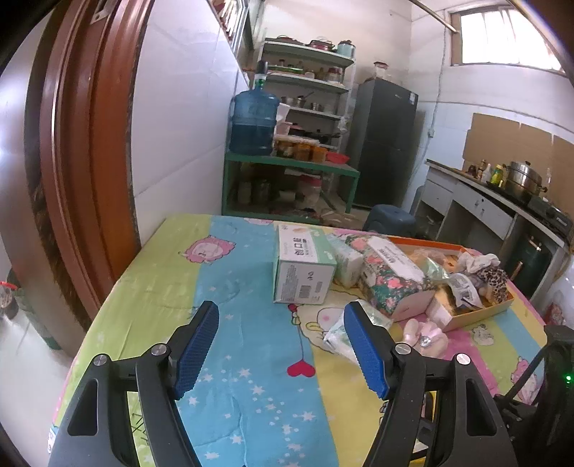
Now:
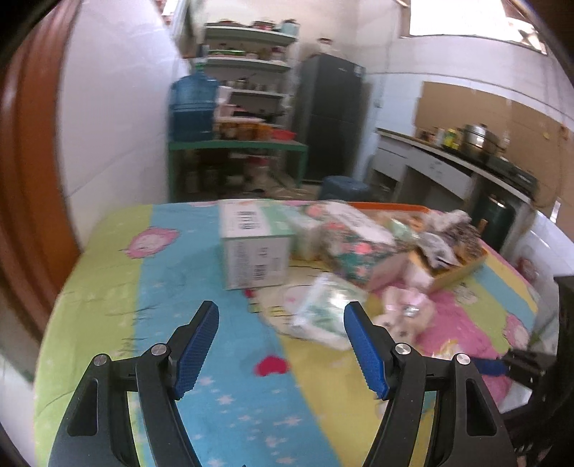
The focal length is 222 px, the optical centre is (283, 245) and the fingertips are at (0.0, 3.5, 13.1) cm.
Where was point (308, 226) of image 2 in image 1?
[351, 257]
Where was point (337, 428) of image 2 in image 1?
[342, 428]
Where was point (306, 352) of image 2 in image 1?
[332, 363]
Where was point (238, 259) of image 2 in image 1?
[287, 279]
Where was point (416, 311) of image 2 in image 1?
[429, 342]
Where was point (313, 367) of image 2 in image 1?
[334, 376]
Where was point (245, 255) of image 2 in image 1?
[294, 276]
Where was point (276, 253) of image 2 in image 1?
[320, 277]
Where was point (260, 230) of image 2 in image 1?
[309, 256]
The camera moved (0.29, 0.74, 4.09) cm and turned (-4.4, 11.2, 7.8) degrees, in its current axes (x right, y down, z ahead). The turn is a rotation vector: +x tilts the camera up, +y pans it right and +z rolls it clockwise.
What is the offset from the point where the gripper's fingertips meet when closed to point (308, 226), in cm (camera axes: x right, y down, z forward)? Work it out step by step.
Same point in image 1: (351, 257)
Lens distortion: small
With the camera's turn undone = (351, 257) rotated by (4.4, -11.2, -7.8) degrees = (306, 234)
Parallax in y = 234 - 226 = 8 px, too small to triangulate
Depth by eye ~ 25.9 cm
Right of the camera = (x - centre x) * depth / focal length = (308 - 283) * 25.9 / 222 = 2.9 cm
Down from the camera = (y - centre y) * depth / focal length = (226 - 245) * 25.9 / 222 = -2.2 cm
Offset = (right, down, depth) - fingertips = (2.9, -2.2, 25.9) - (0.0, 3.5, 13.1) = (2.9, -5.7, 12.8) cm
Between the fingers? no
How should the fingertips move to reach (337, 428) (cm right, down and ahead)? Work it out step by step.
Same point in image 1: (342, 428)
Lens distortion: noticeable, but triangulation still works here
With the camera's turn undone = (342, 428) rotated by (4.4, -11.2, -7.8) degrees = (316, 389)
Parallax in y = 389 - 428 = -39 px
Pixels from centre = 389 - 245 = 144 px
Depth = (focal length * move down - pixels from centre * move ahead) / parallax = (222 * 0.74 - 144 * 4.09) / (-39) = (164.28 - 588.96) / (-39) = -424.68 / (-39) = 10.9 cm
Right of the camera ~ 3.6 cm
Down from the camera ~ 12.4 cm
Offset = (right, down, depth) - fingertips = (3.6, 12.4, 10.9) - (0.0, 3.5, 13.1) = (3.6, 8.9, -2.2) cm
Between the fingers? no
